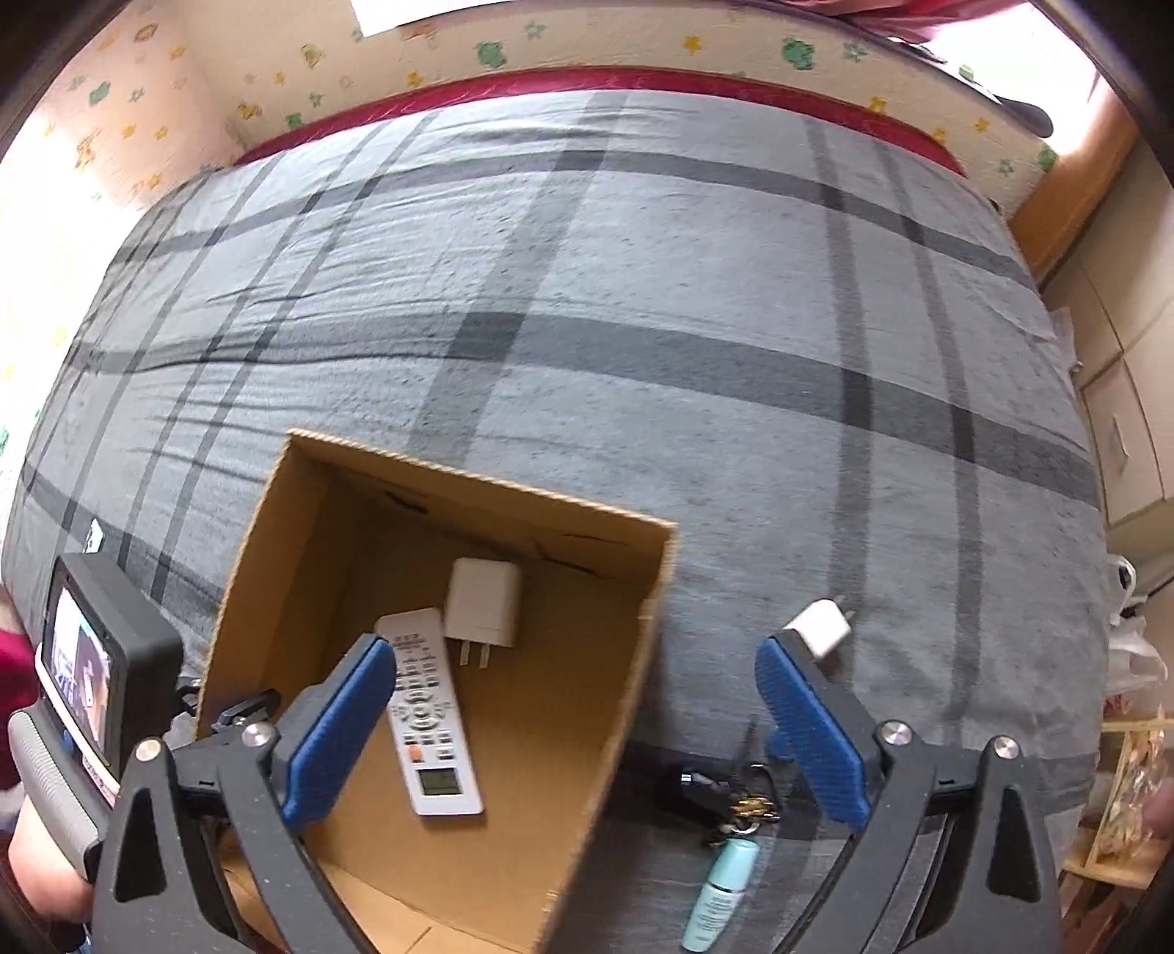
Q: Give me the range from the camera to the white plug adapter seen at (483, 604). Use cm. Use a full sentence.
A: Relative to the camera, the white plug adapter seen at (483, 604) sits at a depth of 26.1 cm.
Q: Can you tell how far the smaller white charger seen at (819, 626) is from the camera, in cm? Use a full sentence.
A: The depth of the smaller white charger seen at (819, 626) is 24.0 cm.
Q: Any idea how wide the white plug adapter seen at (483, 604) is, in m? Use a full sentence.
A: Width-wise, the white plug adapter seen at (483, 604) comes in at 0.046 m.
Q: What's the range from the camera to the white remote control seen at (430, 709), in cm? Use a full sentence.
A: The white remote control seen at (430, 709) is at a depth of 24.6 cm.
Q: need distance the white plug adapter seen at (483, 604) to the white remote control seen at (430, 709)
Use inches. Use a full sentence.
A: The Euclidean distance from the white plug adapter seen at (483, 604) to the white remote control seen at (430, 709) measures 2.9 in.
